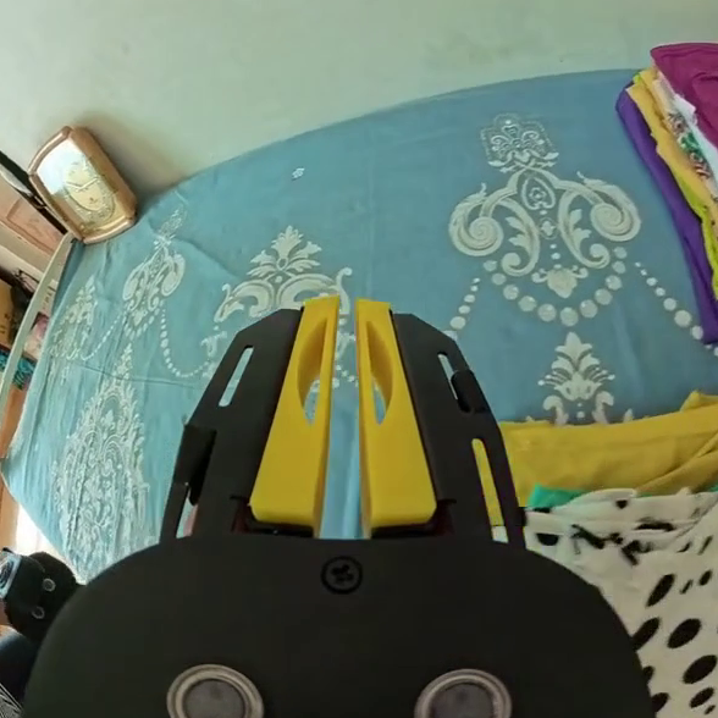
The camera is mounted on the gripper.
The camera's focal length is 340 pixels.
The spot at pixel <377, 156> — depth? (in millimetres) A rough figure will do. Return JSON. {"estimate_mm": 577}
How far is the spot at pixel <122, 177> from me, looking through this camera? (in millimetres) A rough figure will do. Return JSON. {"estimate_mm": 861}
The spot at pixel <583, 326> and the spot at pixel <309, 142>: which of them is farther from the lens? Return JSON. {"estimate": "spot at pixel <309, 142>"}
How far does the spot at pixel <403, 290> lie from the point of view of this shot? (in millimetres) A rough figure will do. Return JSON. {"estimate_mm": 465}
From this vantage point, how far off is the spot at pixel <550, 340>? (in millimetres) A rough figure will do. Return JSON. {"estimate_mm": 365}
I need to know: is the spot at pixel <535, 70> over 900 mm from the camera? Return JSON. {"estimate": false}
